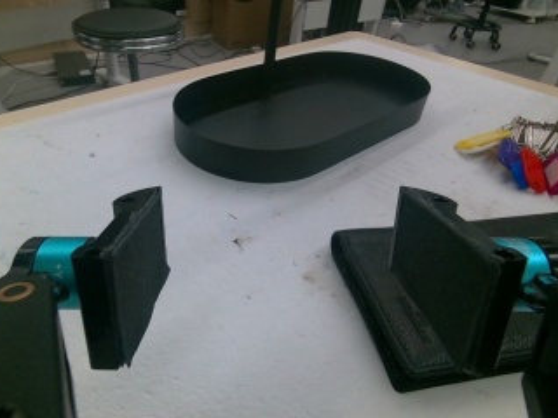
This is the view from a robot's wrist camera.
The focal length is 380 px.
Tell me which of the spot at column 299, row 119 and the spot at column 156, row 20 is more distant from the lens. Answer: spot at column 156, row 20
Is it the case that the spot at column 316, row 342 is closer to the camera than the spot at column 523, row 46? Answer: Yes
Is the spot at column 16, row 115 or the spot at column 313, row 333 the nearer one? Answer: spot at column 313, row 333
Looking at this photo, what's the depth of the spot at column 244, row 101 (millimeters)? Number only. Answer: 401
Give an estimate of the distance between the spot at column 316, row 342 and the spot at column 156, row 20. [millimeters] Number only. Answer: 1151
Can you estimate how far the spot at column 16, row 115 is from the spot at column 244, row 101 (millimeters)? Number only. Answer: 234
